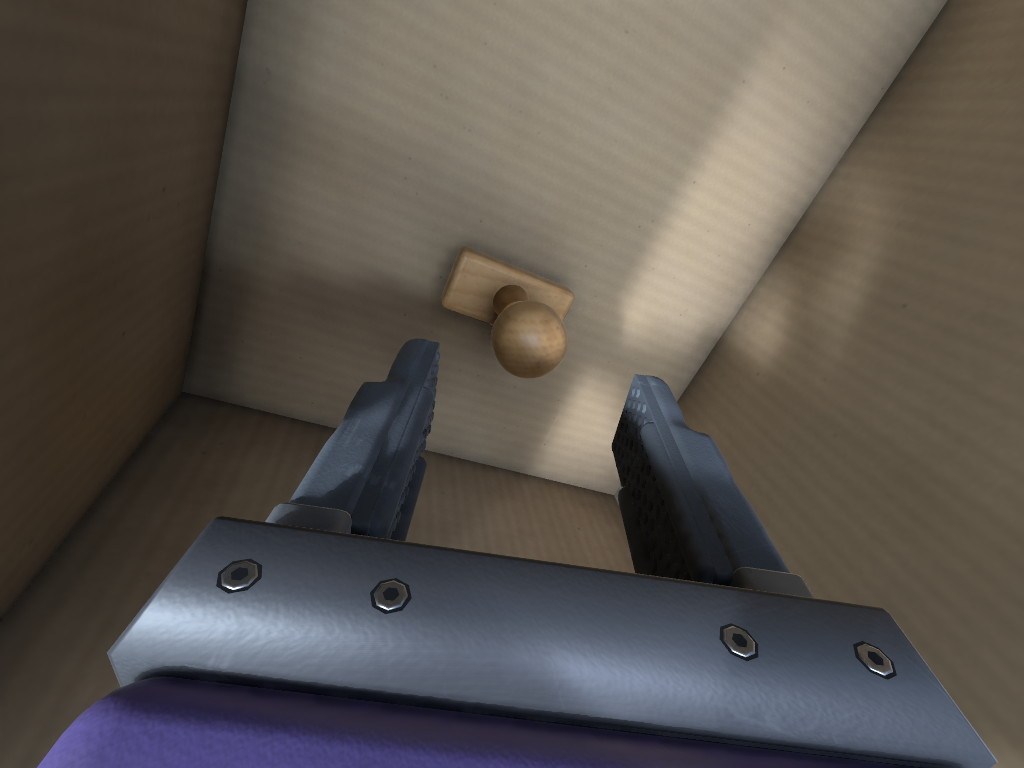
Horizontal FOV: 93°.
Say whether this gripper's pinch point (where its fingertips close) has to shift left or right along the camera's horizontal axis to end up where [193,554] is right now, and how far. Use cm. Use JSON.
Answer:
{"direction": "left", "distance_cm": 4.4}

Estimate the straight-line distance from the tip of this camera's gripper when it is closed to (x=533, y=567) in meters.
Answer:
0.091

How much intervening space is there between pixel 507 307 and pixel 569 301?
56mm

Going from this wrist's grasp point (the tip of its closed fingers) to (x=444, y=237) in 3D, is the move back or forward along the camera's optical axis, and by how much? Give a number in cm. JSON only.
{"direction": "forward", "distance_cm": 8.2}

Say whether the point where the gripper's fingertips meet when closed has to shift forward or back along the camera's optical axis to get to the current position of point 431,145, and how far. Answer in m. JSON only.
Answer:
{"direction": "forward", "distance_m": 0.061}

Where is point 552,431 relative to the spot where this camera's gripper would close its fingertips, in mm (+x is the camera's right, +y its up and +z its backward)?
(20, -26, -154)

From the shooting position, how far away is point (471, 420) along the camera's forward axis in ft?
0.958

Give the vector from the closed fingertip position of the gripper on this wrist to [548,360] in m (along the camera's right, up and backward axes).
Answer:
(0.009, 0.013, -0.038)

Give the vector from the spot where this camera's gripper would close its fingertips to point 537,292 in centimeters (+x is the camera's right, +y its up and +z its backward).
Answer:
(0.7, 4.9, -8.5)

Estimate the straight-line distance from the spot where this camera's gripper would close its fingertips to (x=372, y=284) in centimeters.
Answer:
12.7

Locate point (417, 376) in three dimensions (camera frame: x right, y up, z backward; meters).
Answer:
(-0.024, 0.002, -0.125)

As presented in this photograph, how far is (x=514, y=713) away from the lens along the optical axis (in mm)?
50

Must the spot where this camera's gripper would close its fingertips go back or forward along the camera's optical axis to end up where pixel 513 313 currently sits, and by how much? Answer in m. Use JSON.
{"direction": "forward", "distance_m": 0.037}

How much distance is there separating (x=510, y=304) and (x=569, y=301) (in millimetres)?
46

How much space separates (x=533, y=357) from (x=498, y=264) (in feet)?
0.212

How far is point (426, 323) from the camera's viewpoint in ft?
0.838

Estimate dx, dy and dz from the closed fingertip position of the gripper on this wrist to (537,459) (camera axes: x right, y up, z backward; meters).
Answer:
(0.011, -0.045, -0.163)

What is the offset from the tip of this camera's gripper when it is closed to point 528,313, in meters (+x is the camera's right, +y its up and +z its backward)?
(0.001, 0.031, -0.035)

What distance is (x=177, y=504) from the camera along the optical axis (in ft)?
0.642

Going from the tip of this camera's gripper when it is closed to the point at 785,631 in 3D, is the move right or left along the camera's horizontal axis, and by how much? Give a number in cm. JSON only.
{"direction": "right", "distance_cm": 3.0}
